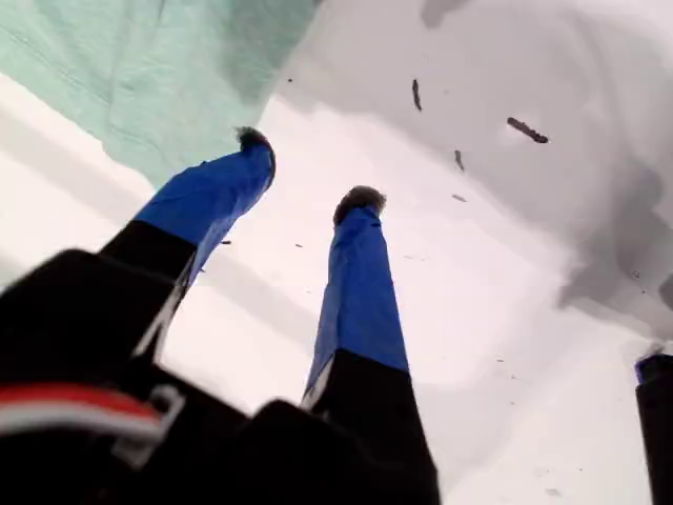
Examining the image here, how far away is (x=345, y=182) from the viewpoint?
0.22 m
